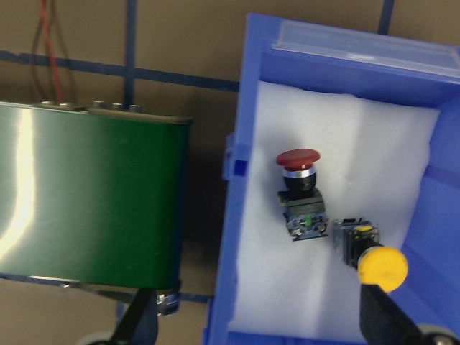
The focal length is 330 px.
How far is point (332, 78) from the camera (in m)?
0.282
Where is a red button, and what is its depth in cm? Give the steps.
Pixel: (299, 159)
Edge pixels: (276, 159), (318, 159)
Size in the image = 318 - 276 = 42 px
Real size ~ 3.6 cm
Distance from the camera = focal length * real size / size in the image = 330 * 3.6 / 42 = 28.3 cm
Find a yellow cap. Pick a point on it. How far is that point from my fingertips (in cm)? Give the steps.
Where the fingertips would meet: pixel (256, 292), depth ~ 16.0 cm
Yellow cap: pixel (384, 267), depth ~ 25.8 cm
Ahead = object depth - fingertip depth = 25.8 - 16.0 = 9.8 cm
Right of the fingertips ~ 10.6 cm
Down from the fingertips ~ 1.6 cm
Distance = sqrt(ahead**2 + right**2 + down**2) = sqrt(9.8**2 + 10.6**2 + 1.6**2) = 14.5 cm
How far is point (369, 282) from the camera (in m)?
0.260
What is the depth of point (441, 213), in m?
0.294
